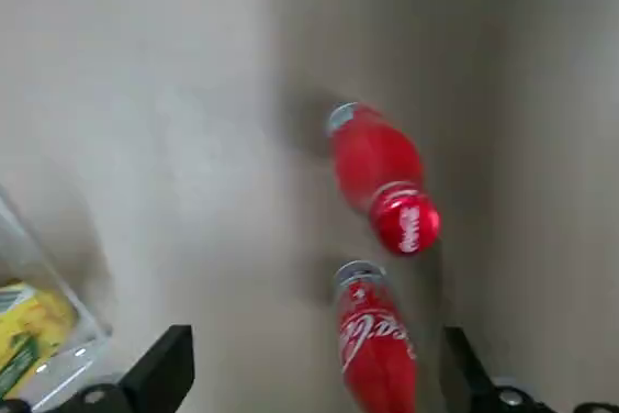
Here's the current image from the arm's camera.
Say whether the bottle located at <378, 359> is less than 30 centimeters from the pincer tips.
Yep.

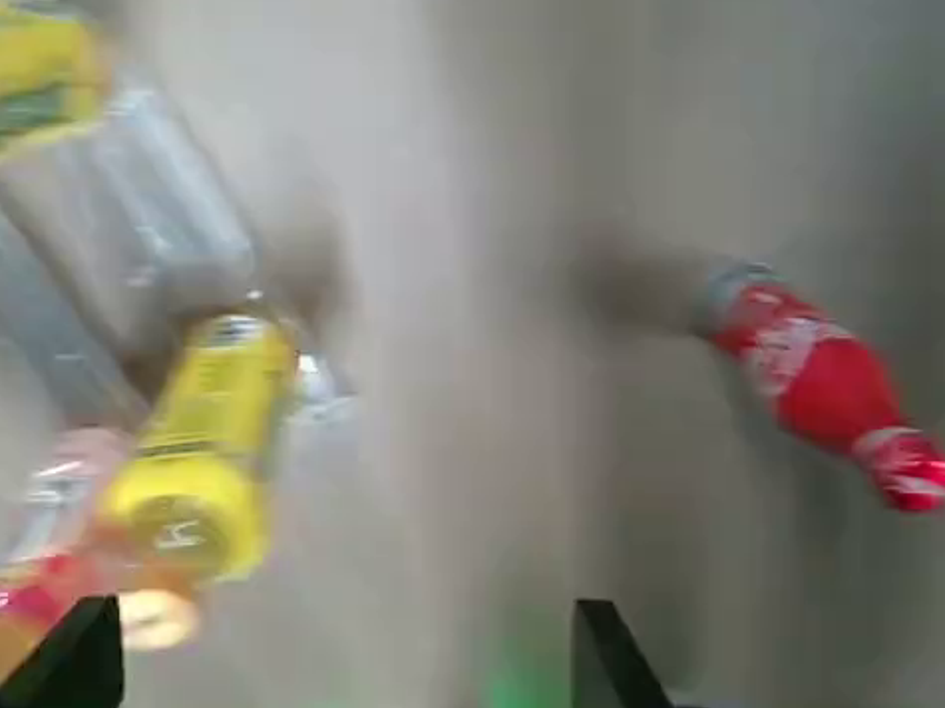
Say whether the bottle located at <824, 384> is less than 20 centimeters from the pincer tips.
Nope.

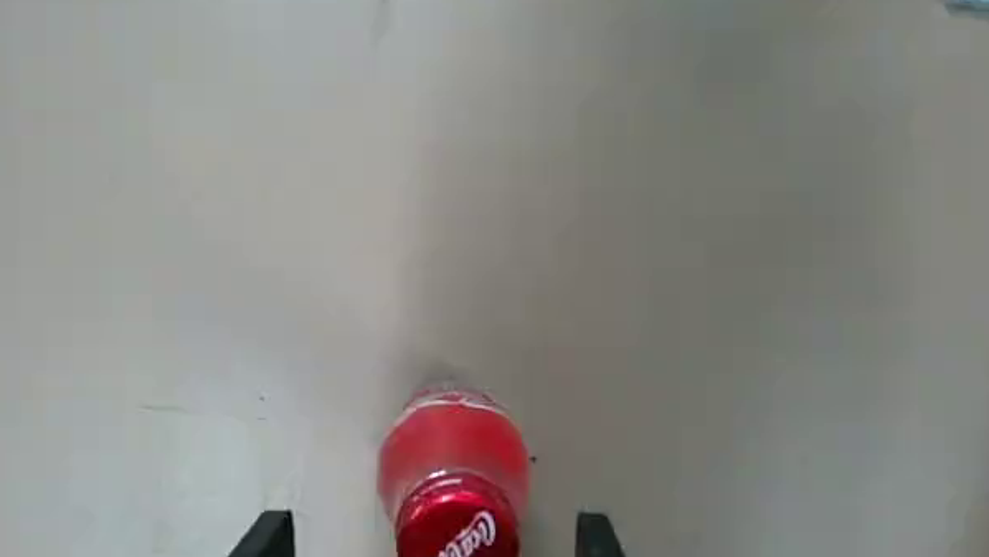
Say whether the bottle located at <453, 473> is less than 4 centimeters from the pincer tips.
Yep.

